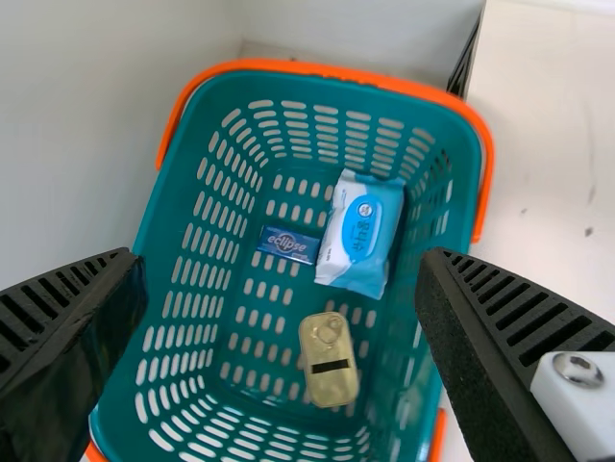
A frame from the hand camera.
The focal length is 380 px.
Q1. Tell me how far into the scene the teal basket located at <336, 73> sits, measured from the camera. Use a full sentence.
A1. The distance between the camera and the teal basket located at <336, 73> comes out to 34 centimeters.

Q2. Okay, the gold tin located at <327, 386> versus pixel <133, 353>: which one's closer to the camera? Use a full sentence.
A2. Between the gold tin located at <327, 386> and pixel <133, 353>, the lens is nearest to pixel <133, 353>.

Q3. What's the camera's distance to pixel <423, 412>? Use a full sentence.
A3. In this image, the depth of pixel <423, 412> is roughly 26 centimeters.

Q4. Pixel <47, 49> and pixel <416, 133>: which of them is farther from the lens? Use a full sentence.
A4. Between pixel <47, 49> and pixel <416, 133>, the one lying at greater depth is pixel <416, 133>.

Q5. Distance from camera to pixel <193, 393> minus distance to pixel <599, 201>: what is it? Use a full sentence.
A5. Along the depth axis, pixel <193, 393> lies beyond pixel <599, 201> by 8 centimeters.

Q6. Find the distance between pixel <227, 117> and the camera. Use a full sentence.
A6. The range from the camera to pixel <227, 117> is 38 centimeters.

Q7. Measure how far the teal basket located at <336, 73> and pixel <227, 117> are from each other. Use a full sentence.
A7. Measured in 3D, the distance from the teal basket located at <336, 73> to pixel <227, 117> is 12 centimeters.

